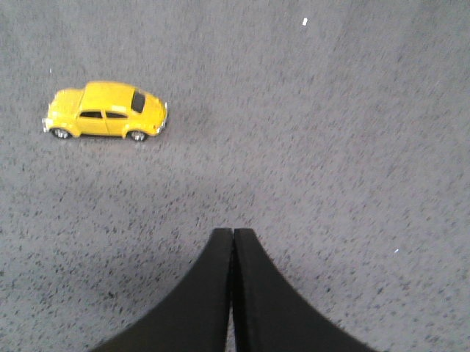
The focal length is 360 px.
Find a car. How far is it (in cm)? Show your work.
Position in the image: (105, 108)
Opposite edges: (49, 109), (168, 112)
Size in pixels = √((168 − 49)² + (112 − 109)²) = 119 px
Physical size ≈ 10.5 cm
Distance from the camera = focal length × physical size / size in pixels = 360 × 10.5 / 119 = 31.8 cm
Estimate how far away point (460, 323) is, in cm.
25.7
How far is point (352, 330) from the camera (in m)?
0.252
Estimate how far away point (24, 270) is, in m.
0.268
